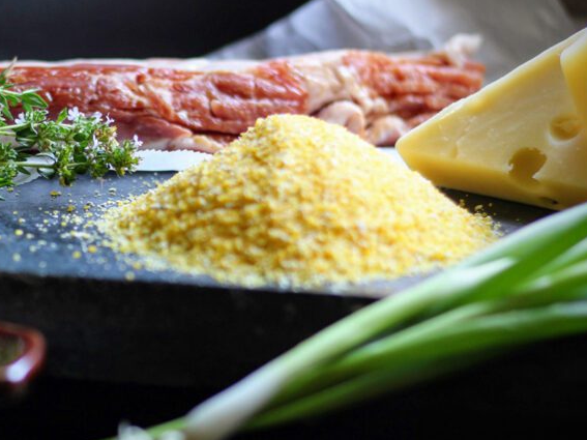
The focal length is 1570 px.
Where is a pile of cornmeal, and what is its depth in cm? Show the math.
Pixel: (296, 213)
Endpoints: (106, 213), (490, 224)
Apparent size = √((490 - 106)² + (224 - 213)²) = 384 px
True size ≈ 11.6 cm
Distance = focal length · true size / apparent size = 1570 · 11.6 / 384 = 47.4 cm
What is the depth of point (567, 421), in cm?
43.7
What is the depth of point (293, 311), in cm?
44.0
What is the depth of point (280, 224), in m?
0.46
